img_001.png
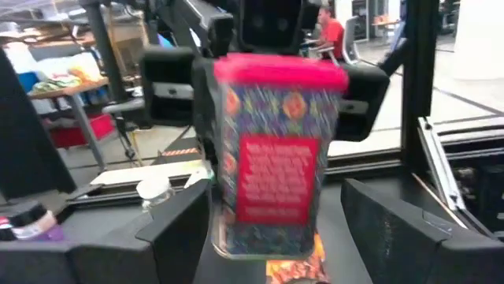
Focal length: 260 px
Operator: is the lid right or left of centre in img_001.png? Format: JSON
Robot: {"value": "left"}
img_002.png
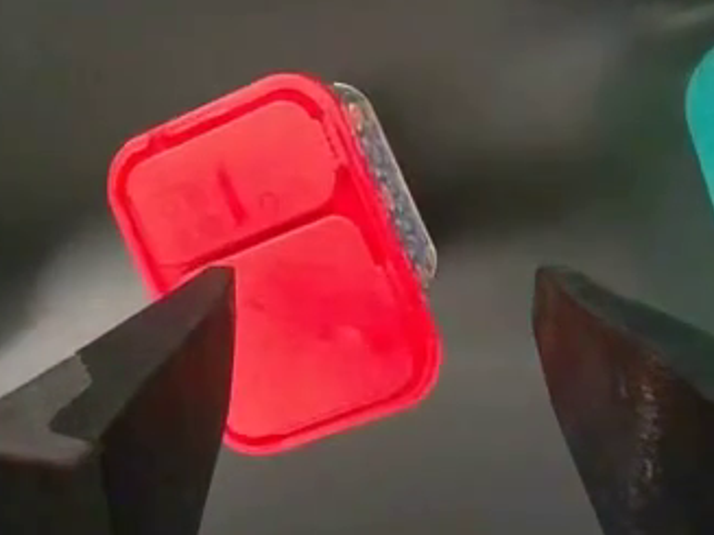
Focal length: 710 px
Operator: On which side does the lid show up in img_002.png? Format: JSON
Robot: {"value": "left"}
